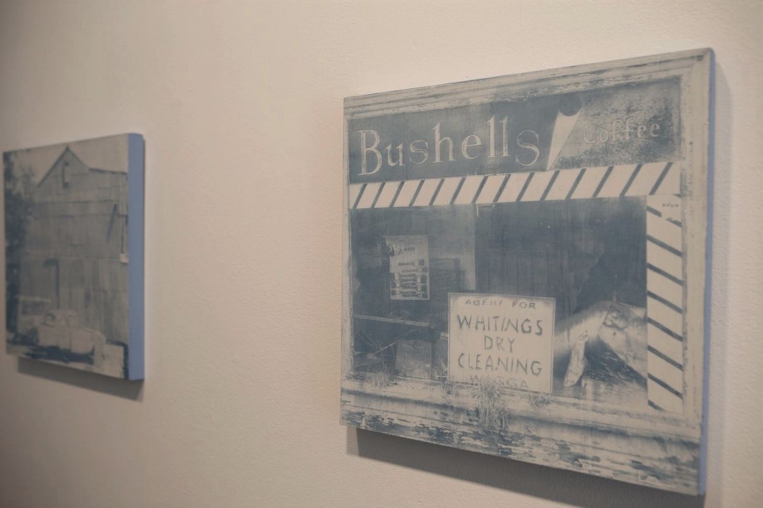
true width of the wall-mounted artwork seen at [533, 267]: 29.0 cm.
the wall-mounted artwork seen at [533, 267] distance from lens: 71.0 cm.
